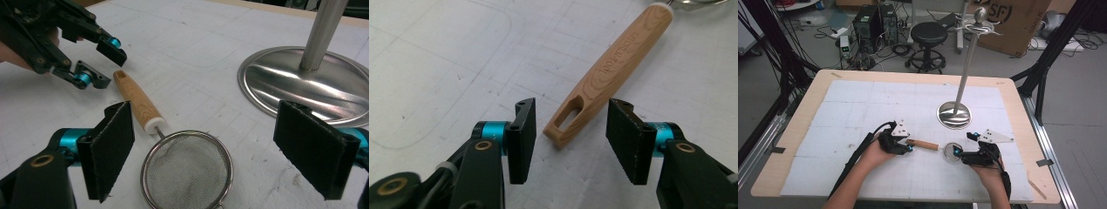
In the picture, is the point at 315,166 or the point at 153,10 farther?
the point at 153,10

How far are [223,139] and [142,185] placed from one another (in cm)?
7.8

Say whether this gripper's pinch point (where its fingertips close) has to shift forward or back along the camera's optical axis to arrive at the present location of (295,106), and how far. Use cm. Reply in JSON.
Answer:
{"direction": "back", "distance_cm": 2.5}

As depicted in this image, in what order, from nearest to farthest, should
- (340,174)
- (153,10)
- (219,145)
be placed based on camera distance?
(340,174), (219,145), (153,10)

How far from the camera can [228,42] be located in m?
0.297

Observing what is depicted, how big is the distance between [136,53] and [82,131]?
0.821ft

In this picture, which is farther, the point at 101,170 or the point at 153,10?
the point at 153,10

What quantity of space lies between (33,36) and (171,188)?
20.0cm

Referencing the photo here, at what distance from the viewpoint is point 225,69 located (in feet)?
0.810

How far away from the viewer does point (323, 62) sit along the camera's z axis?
0.714 ft

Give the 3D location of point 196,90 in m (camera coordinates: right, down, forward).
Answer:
(0.015, -0.016, 0.223)

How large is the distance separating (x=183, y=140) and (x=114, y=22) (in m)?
0.365

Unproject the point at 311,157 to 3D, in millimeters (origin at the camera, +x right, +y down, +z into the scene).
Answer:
(52, 21, 76)

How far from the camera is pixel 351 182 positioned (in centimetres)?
13.2

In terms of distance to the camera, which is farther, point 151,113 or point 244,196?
point 151,113

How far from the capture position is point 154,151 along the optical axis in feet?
0.518

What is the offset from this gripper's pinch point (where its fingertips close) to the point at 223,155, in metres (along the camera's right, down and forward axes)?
(0.024, 0.033, 0.044)

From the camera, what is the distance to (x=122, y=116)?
0.289 feet

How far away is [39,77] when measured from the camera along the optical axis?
28.6cm

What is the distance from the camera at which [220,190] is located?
13.8cm

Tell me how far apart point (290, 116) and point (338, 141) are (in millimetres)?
26

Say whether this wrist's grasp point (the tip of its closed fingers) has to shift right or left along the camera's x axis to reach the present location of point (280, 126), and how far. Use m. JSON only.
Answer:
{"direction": "right", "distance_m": 0.041}

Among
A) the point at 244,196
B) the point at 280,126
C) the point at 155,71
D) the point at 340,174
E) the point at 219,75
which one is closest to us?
the point at 340,174

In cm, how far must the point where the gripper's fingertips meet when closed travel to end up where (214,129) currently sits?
7.2

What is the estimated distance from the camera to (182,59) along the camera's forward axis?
27.6 centimetres

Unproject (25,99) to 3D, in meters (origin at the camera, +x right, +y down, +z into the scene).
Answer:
(-0.211, -0.007, 0.250)

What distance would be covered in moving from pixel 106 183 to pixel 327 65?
9.93 inches
